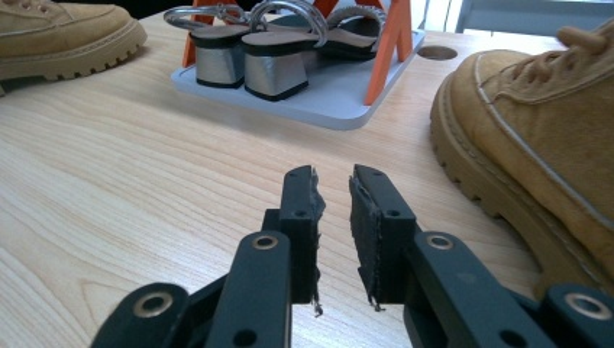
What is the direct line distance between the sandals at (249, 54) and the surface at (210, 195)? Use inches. About 5 in, straight-line.
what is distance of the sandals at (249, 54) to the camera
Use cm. I'd say 29 cm.
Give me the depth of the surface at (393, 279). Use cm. Approximately 8 cm.
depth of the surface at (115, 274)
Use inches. 7 in, roughly.
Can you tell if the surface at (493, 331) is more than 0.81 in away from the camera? yes
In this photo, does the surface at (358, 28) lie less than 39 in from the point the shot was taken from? yes
